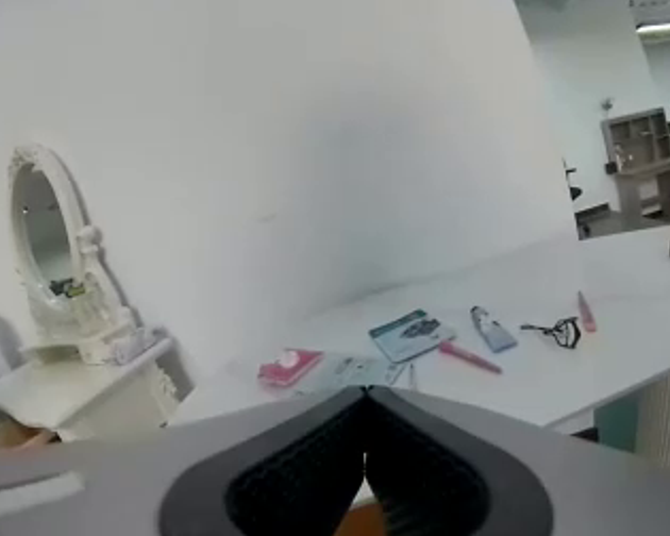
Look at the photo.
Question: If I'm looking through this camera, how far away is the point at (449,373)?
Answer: roughly 0.412 m

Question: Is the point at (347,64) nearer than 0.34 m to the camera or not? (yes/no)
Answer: no

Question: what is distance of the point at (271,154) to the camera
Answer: roughly 0.808 m

